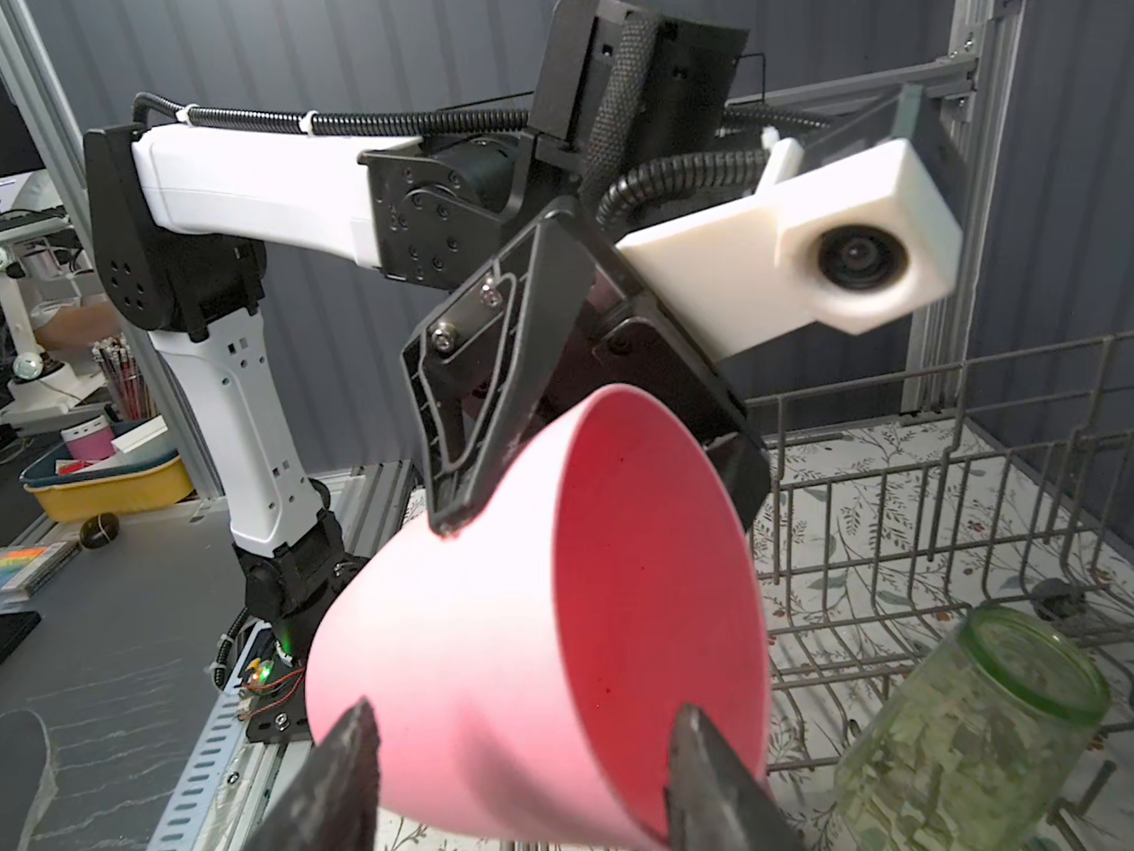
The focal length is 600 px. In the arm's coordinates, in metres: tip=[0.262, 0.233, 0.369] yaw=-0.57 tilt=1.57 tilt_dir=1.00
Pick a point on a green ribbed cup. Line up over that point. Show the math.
Green ribbed cup: at (970, 763)
Where the gripper would land: (516, 736)
Offset right in the image: about 0.193 m
Offset up in the image: about 0.121 m, ignoring height (the point only appears below the landing spot because of the viewpoint)
Image right, in the arm's axes = (cos(yaw), sin(yaw)) = (cos(-0.57), sin(-0.57)) = (0.842, -0.540)
Image up, in the arm's axes = (-sin(yaw), cos(yaw)) = (0.540, 0.842)
Move = offset right * image right + offset up * image up = 0.193 * (0.842, -0.540) + 0.121 * (0.540, 0.842) = (0.228, -0.002) m
Target = tip + move = (0.262, 0.233) + (0.228, -0.002) = (0.490, 0.231) m
Distance to move = sqrt(0.228^2 + (-0.002)^2) = 0.228 m
Lined up to begin with (within 0.02 m)? 0.228 >= 0.02, so no
